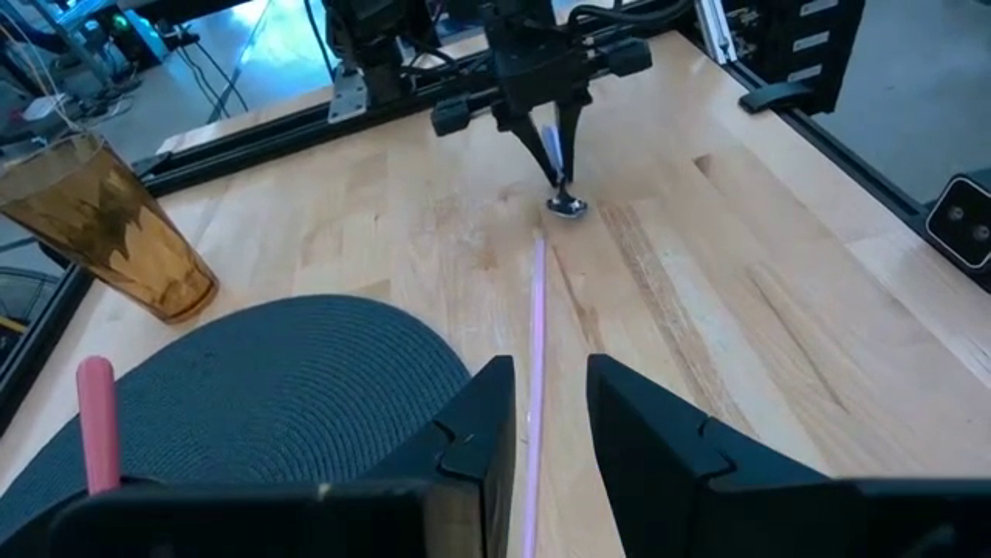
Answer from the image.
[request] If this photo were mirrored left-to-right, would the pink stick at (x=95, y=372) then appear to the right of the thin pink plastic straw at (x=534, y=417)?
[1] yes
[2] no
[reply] 1
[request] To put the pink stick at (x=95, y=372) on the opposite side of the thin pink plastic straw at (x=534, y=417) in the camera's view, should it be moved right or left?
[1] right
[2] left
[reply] 1
